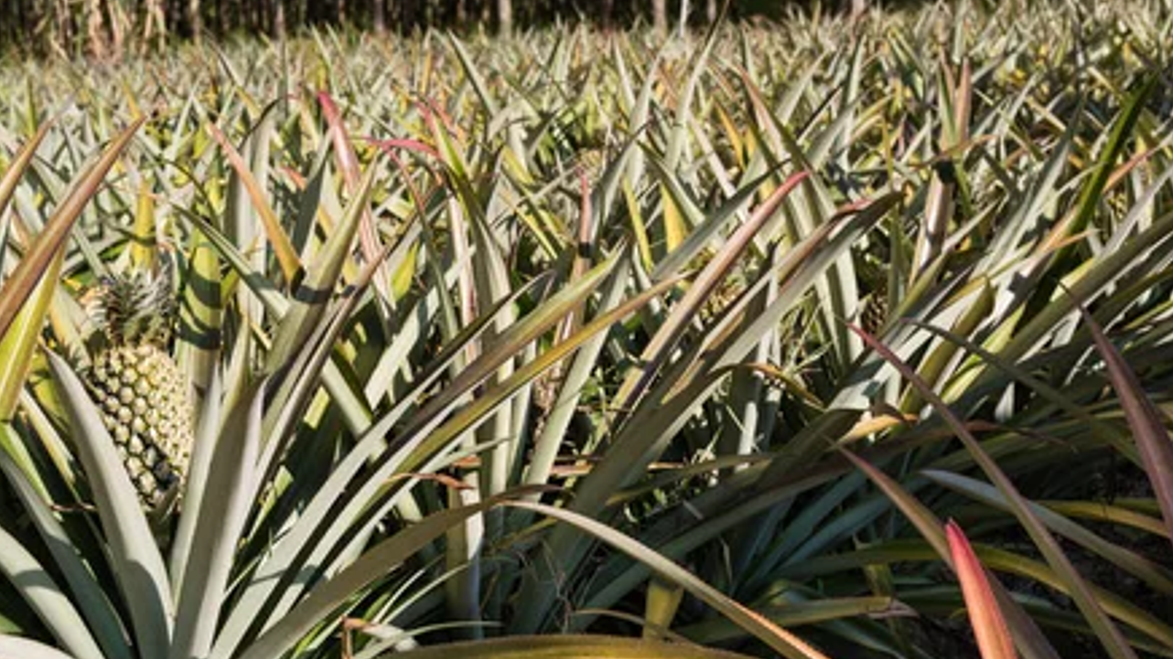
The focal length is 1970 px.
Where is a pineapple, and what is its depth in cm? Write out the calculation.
Position in the image: (141, 380)
Endpoints: (122, 270), (162, 512)
Apparent span = sqrt((162 - 122)^2 + (512 - 270)^2) = 245 px
Physical span ≈ 25.0 cm
Distance from the camera = focal length * physical span / apparent span = 1970 * 25.0 / 245 = 201.0 cm
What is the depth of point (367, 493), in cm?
194.8
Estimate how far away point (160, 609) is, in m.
1.921
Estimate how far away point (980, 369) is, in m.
2.148
